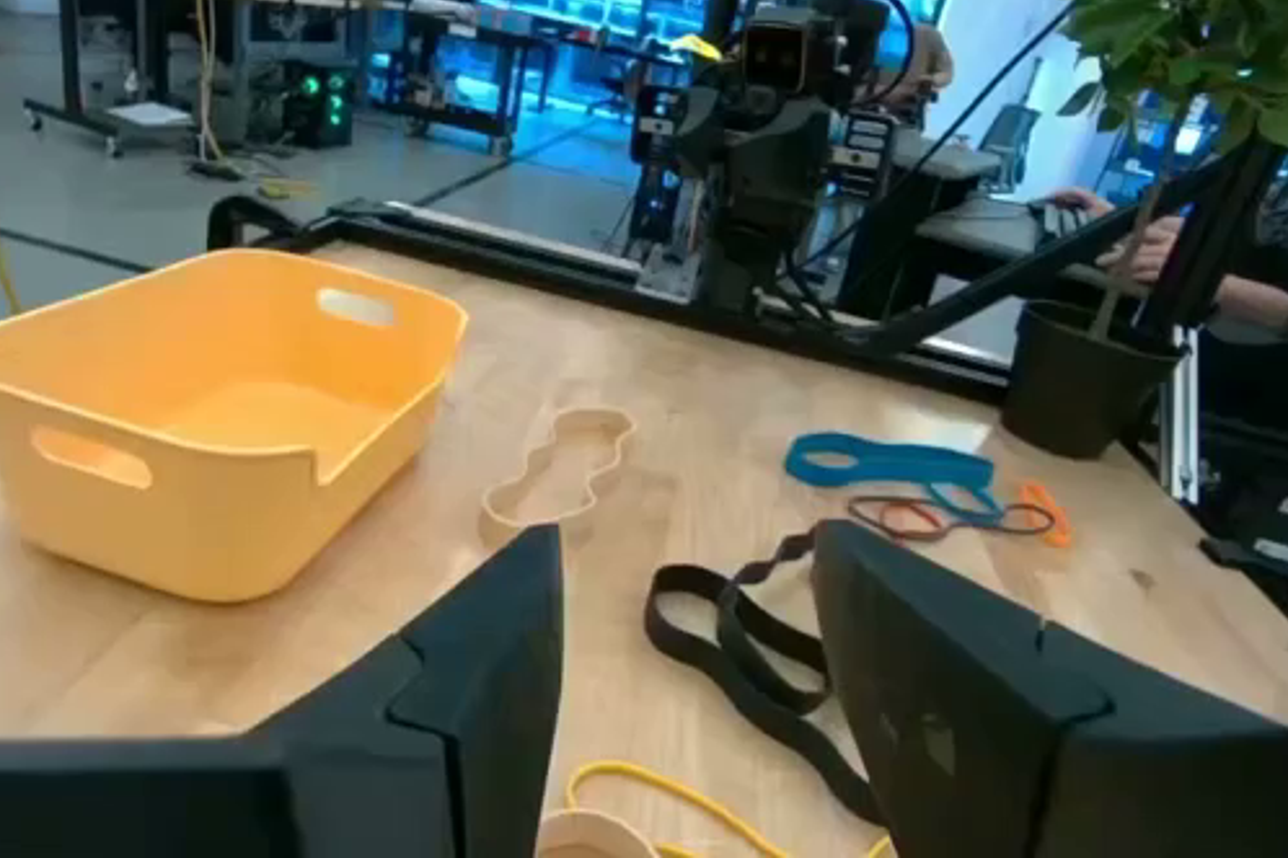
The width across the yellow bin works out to 208 mm.
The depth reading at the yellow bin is 440 mm.
